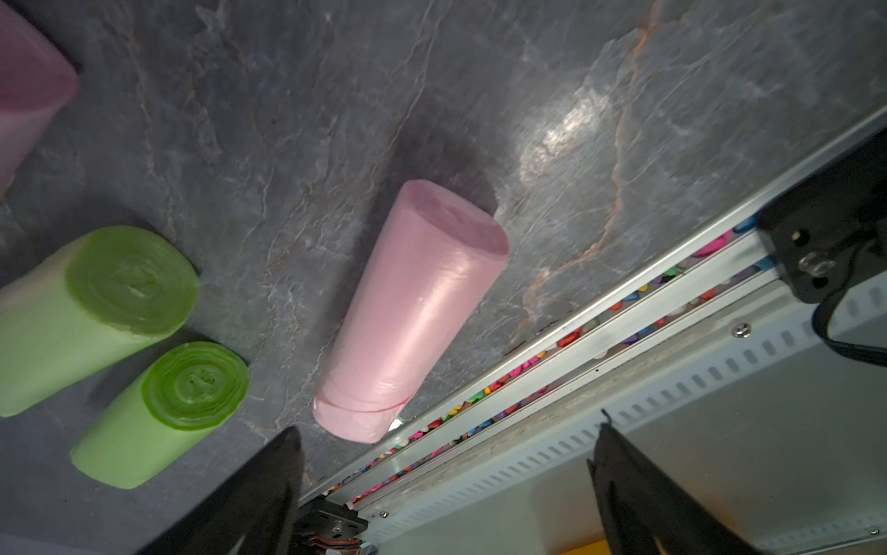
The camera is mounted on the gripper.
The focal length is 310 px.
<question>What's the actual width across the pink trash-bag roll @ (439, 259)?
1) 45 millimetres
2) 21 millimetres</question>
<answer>1</answer>
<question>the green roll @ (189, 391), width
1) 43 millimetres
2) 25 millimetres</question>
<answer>1</answer>
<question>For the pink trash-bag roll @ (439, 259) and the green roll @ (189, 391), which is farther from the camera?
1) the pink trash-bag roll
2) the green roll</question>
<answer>2</answer>
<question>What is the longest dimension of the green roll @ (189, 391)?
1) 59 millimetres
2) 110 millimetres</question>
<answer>2</answer>
